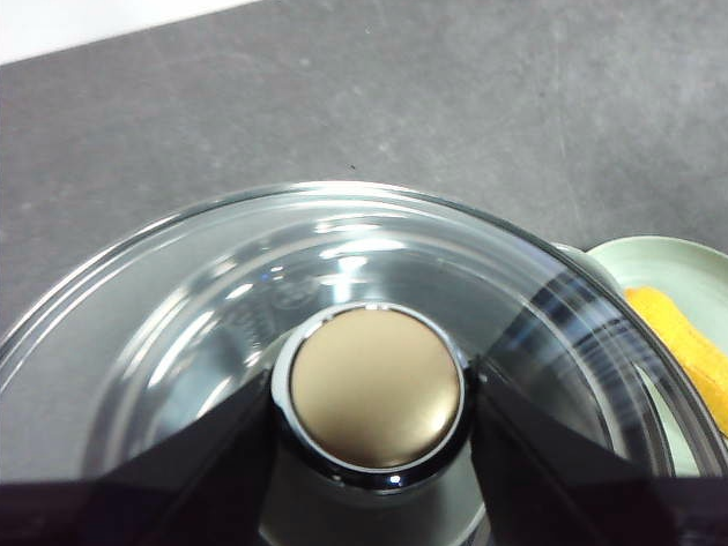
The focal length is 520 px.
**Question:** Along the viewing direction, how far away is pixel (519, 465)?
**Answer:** around 9.0 centimetres

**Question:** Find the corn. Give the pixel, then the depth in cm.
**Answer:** (692, 349), 37.0 centimetres

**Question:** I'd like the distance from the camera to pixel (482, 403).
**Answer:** around 10.7 centimetres

